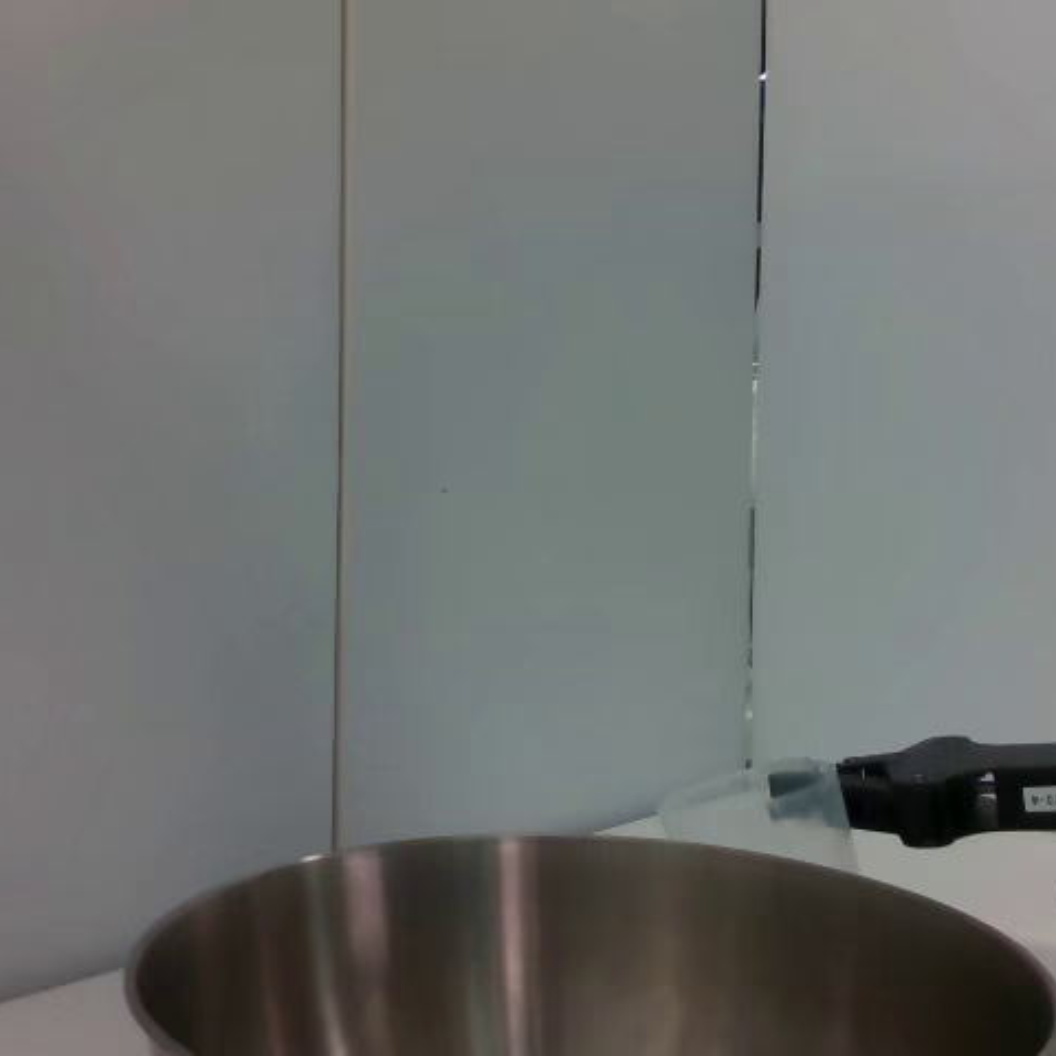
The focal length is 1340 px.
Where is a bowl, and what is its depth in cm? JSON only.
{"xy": [581, 947], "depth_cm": 42.3}
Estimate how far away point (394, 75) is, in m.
0.68
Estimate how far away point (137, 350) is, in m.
0.57
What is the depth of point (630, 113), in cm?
83.4
